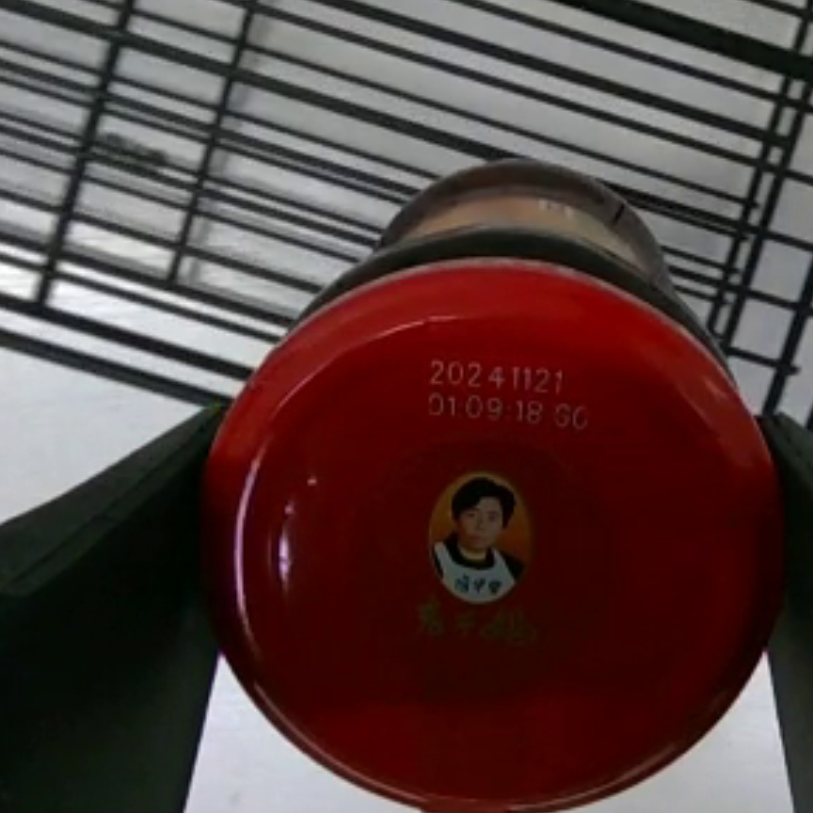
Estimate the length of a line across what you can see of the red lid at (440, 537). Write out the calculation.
Real size ≈ 6.2 cm
Edge pixels: (207, 537), (780, 537)
Apparent size = 780 - 207 = 573 px
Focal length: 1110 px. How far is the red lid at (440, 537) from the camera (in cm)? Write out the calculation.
Distance = focal length · real size / apparent size = 1110 · 6.2 / 573 = 12.0 cm
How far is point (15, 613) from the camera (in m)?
0.083
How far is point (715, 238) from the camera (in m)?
0.456
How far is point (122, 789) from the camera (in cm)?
10.2
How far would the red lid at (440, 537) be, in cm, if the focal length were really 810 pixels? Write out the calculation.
Distance = focal length · real size / apparent size = 810 · 6.2 / 573 = 8.8 cm
